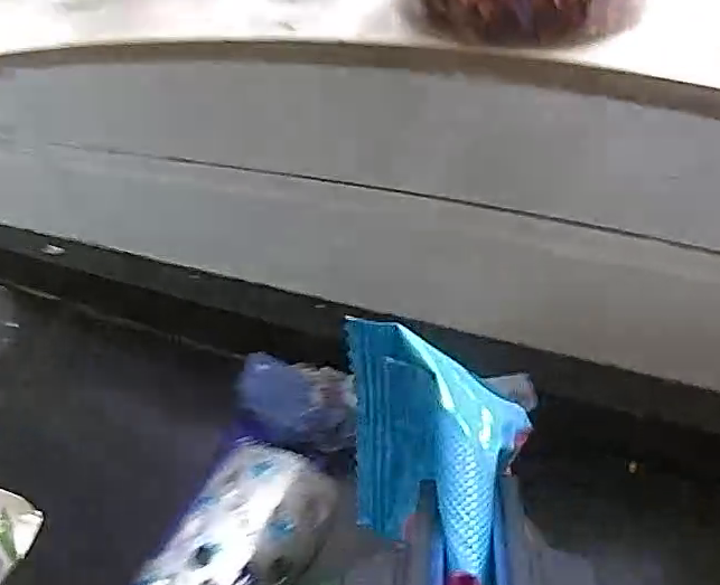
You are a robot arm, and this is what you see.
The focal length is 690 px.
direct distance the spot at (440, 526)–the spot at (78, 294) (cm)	35
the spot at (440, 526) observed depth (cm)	10
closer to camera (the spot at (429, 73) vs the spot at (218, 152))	spot at (429, 73)
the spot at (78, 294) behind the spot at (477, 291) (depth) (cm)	13
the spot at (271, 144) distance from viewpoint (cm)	25
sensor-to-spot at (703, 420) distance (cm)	24
